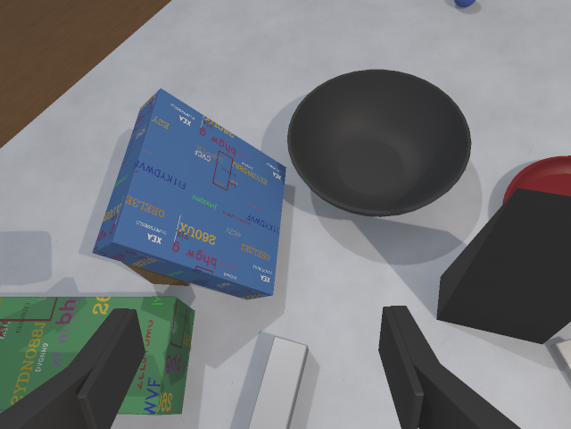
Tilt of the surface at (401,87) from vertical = 21 deg
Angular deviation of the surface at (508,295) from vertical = 14 deg
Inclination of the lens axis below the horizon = 63 deg
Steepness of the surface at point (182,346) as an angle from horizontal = 90 deg
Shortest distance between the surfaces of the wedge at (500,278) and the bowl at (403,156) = 4.6 centimeters
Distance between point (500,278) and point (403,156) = 16.9 centimeters
